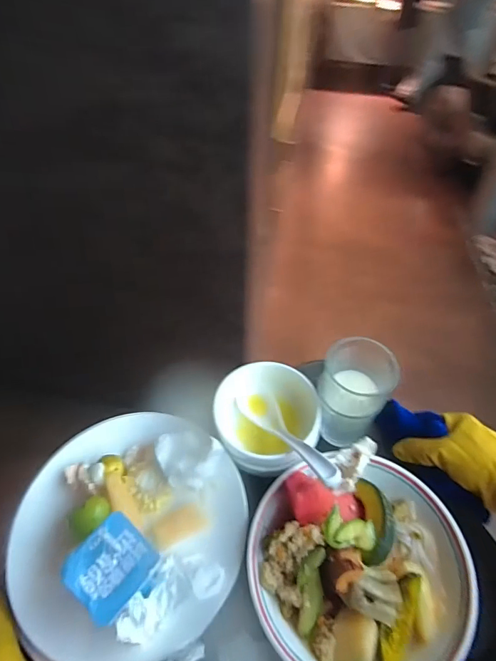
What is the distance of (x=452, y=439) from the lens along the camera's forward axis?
420 mm

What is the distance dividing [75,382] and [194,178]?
48.4 centimetres

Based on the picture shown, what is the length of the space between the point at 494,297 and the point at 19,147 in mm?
2127

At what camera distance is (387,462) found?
16.02 inches

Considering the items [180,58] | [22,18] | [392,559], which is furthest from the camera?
[180,58]

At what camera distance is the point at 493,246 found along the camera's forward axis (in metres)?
2.476

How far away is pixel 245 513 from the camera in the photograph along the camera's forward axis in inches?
15.91

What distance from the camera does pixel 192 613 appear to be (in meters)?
0.351

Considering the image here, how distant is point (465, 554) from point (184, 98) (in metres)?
0.837

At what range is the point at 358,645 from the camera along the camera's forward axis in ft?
1.065

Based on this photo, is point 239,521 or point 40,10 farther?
point 40,10

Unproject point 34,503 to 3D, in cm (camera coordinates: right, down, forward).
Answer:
(-21.5, 17.4, 40.6)

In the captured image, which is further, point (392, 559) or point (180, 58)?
point (180, 58)

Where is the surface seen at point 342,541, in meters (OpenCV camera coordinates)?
(0.081, 0.181, 0.345)

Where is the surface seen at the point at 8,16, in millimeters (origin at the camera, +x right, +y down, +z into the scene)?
(-378, -498, 637)

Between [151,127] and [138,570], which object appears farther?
[151,127]

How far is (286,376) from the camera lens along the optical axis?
47.9 centimetres

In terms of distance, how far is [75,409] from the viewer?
82.8 cm

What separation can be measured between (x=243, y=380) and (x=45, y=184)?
548 mm

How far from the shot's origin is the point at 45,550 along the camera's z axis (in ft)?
1.267

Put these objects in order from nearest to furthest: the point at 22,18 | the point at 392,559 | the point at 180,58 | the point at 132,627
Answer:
the point at 132,627 < the point at 392,559 < the point at 22,18 < the point at 180,58

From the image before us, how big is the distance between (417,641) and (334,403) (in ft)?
0.672

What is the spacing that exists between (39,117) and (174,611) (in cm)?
77.1
